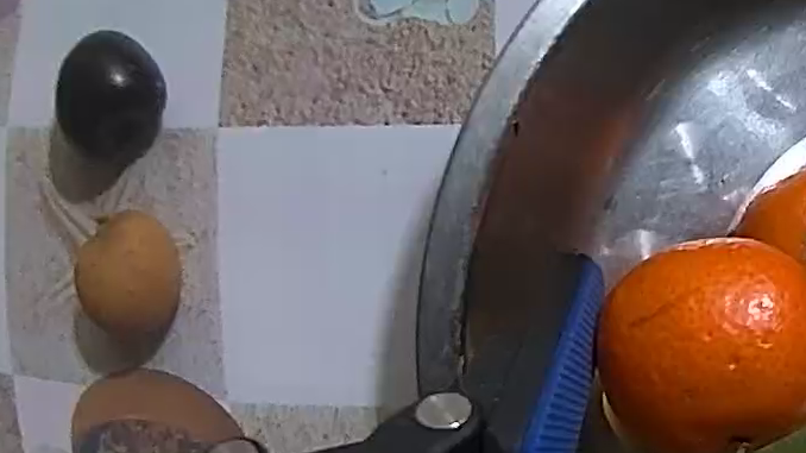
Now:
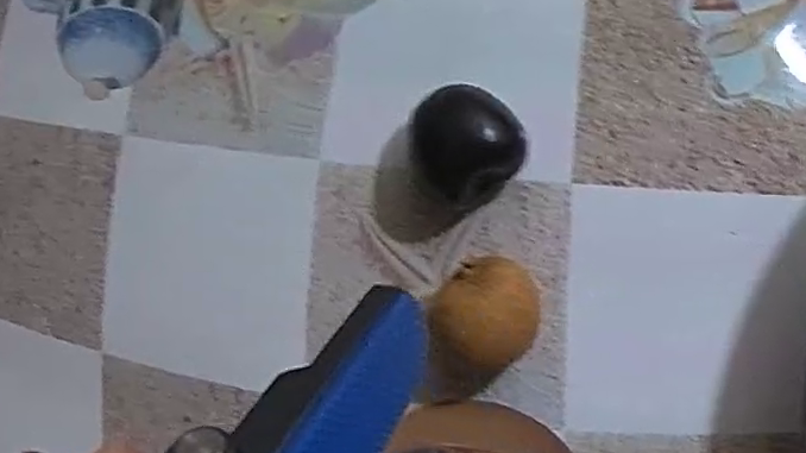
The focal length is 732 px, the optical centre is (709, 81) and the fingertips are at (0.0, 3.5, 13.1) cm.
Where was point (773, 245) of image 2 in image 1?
[430, 183]
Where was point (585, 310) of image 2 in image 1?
[235, 267]
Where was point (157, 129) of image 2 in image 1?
out of view
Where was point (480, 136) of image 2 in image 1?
[109, 82]
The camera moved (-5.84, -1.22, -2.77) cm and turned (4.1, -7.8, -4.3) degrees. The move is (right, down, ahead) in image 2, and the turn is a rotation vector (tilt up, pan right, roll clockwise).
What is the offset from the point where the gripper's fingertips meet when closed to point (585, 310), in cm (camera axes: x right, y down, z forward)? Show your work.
Same point in image 1: (235, 267)
Lens distortion: too large to triangulate
Estimated depth ≈ 17.1 cm
Right of the camera ≈ -3.0 cm
Down from the camera ≈ 5.6 cm
Offset = (right, down, depth) - fingertips = (-3.0, 5.6, 17.1) - (0.0, 3.5, 13.1) = (-3.0, 2.1, 4.0) cm
Would closing now pinch that exact spot? no
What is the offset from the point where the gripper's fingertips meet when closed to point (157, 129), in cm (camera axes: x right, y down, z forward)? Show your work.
Same point in image 1: out of view, so can't triangulate
Estimated depth ≈ 16.0 cm
Right of the camera ≈ -15.3 cm
Down from the camera ≈ 1.3 cm
Offset = (right, down, depth) - fingertips = (-15.3, 1.3, 16.0) - (0.0, 3.5, 13.1) = (-15.3, -2.2, 2.9) cm
Would closing now pinch that exact spot? no
